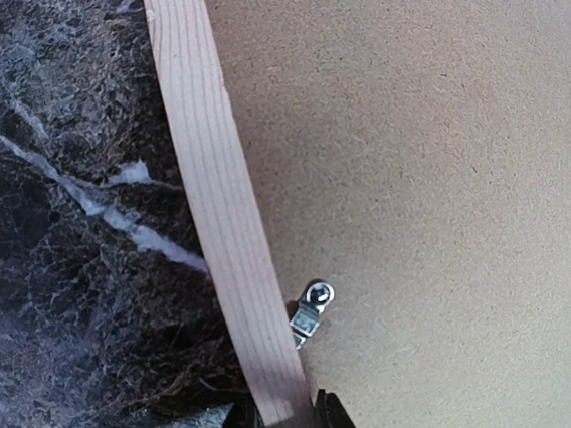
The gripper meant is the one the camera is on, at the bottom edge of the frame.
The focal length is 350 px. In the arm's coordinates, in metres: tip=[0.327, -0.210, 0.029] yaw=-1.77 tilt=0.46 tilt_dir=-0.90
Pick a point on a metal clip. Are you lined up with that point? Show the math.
Metal clip: at (318, 295)
Going straight down, the gripper lands at: (287, 408)
Error right in the picture ≈ 0.014 m
Error up in the picture ≈ 0.031 m
Picture right, in the arm's axes = (cos(yaw), sin(yaw)) = (cos(-1.77), sin(-1.77)) = (-0.198, -0.980)
Picture up, in the arm's axes = (-sin(yaw), cos(yaw)) = (0.980, -0.198)
Move = error right * picture right + error up * picture up = 0.014 * (-0.198, -0.980) + 0.031 * (0.980, -0.198) = (0.028, -0.020) m
New position = tip + move = (0.327, -0.210) + (0.028, -0.020) = (0.355, -0.230) m
Length of the move = sqrt(0.028^2 + (-0.020)^2) = 0.034 m
Lined up (within 0.02 m)? 0.034 >= 0.02, so no
